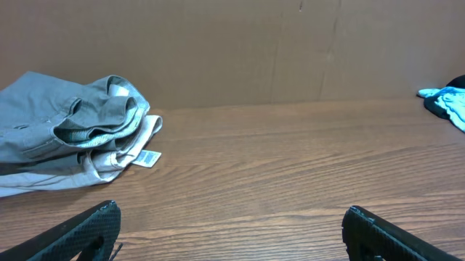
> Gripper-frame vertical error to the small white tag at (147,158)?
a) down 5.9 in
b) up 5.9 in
a) down 5.9 in
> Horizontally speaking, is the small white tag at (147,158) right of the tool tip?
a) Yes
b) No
b) No
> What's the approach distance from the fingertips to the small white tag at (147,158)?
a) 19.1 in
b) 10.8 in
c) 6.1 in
b) 10.8 in
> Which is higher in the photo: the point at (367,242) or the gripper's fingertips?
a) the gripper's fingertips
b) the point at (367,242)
a) the gripper's fingertips
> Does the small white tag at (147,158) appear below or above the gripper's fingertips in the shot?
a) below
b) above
b) above
